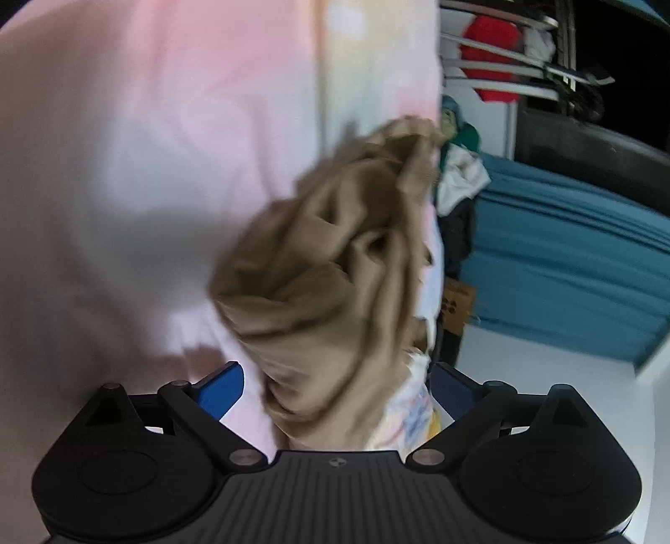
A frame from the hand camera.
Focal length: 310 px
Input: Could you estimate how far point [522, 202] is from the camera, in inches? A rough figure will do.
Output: Approximately 59 in
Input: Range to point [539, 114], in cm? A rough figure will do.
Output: Approximately 125 cm
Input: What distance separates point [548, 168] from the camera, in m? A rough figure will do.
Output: Approximately 1.44 m
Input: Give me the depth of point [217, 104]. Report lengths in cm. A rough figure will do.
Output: Approximately 11 cm
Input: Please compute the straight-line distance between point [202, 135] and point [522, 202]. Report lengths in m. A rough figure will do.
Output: Approximately 1.83 m
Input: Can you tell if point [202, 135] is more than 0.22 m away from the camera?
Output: No
